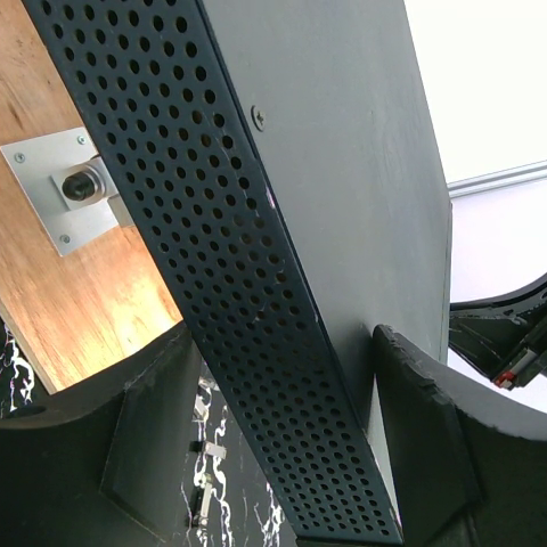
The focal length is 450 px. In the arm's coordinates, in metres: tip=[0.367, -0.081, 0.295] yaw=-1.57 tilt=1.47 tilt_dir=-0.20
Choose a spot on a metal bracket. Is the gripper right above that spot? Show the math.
Metal bracket: at (40, 162)
Where the gripper would land: (288, 335)
Error right in the picture ≈ 0.042 m, after correcting for the viewing angle (in raw pixels, the point is left of the landing spot)
Error up in the picture ≈ 0.216 m
Picture right, in the arm's axes = (cos(yaw), sin(yaw)) = (cos(-1.57), sin(-1.57)) = (0.001, -1.000)
Picture up, in the arm's axes = (-sin(yaw), cos(yaw)) = (1.000, 0.001)
Move = error right × picture right + error up × picture up = 0.042 × (0.001, -1.000) + 0.216 × (1.000, 0.001) = (0.216, -0.042) m
Target = tip + move = (0.367, -0.081) + (0.216, -0.042) = (0.583, -0.123) m
Length of the move = √(0.216² + (-0.042)²) = 0.220 m
Lined up (within 0.02 m)? 0.220 ≥ 0.02, so no
